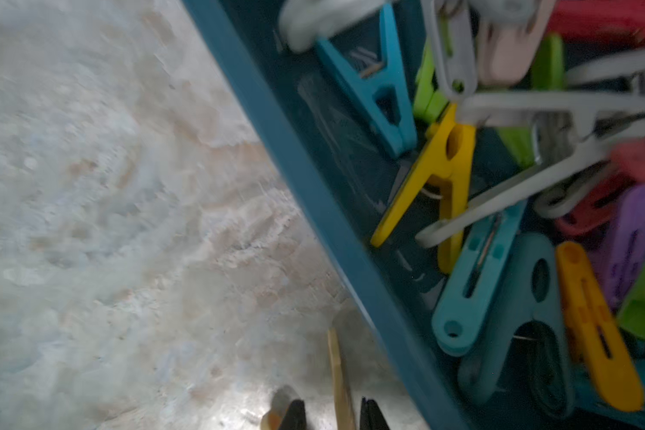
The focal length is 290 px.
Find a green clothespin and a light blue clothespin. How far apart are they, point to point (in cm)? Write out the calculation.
Green clothespin: pixel (430, 102), depth ~ 10.3 cm
Light blue clothespin: pixel (459, 316), depth ~ 9.3 cm
Difference in the image plane ~ 6.9 cm
Depth difference = 10.3 - 9.3 = 1.0 cm
Straight-line distance = sqrt(difference in the image plane**2 + depth difference**2) = sqrt(6.9**2 + 1.0**2) = 7.0 cm
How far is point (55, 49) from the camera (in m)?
0.117
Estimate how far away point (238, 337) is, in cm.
11.6
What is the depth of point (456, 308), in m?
0.094
